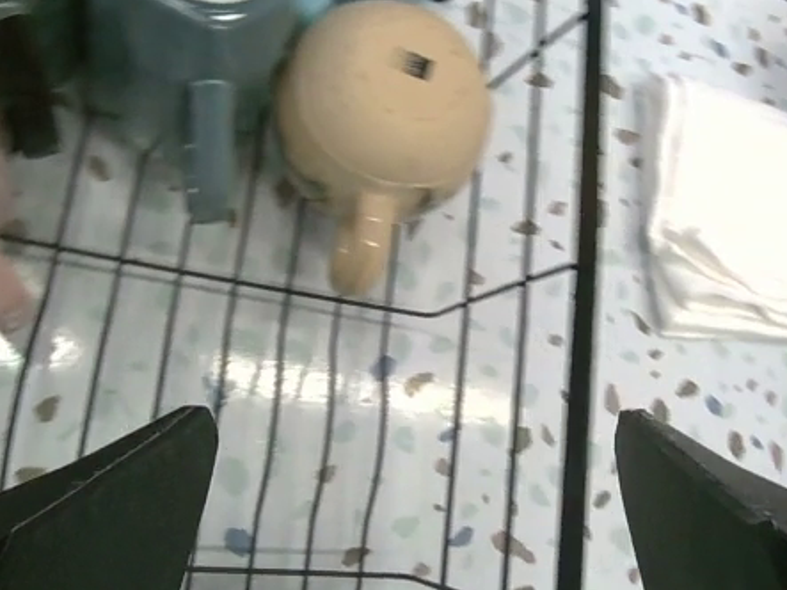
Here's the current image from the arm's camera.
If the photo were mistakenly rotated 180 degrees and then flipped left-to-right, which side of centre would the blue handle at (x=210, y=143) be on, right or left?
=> left
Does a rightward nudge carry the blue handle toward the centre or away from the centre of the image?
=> toward the centre
